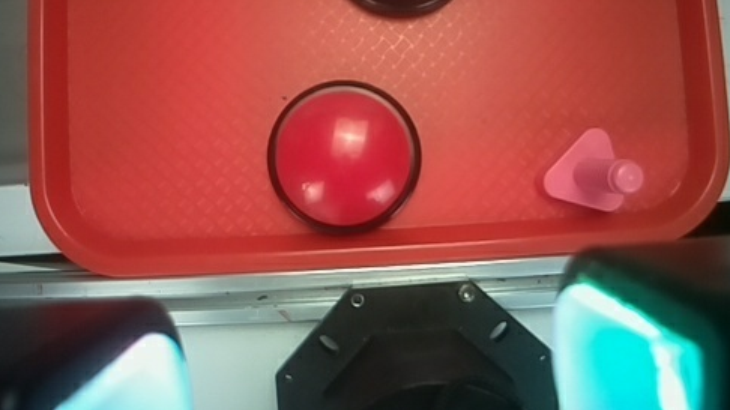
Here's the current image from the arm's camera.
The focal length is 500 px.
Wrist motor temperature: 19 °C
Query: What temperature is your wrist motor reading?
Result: 19 °C
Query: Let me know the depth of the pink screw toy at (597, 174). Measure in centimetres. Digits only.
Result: 26
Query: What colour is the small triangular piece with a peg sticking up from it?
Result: Pink
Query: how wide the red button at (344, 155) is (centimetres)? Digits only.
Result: 8
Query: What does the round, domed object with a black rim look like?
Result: It looks like a large push button.
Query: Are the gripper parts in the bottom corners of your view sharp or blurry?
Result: Blurry
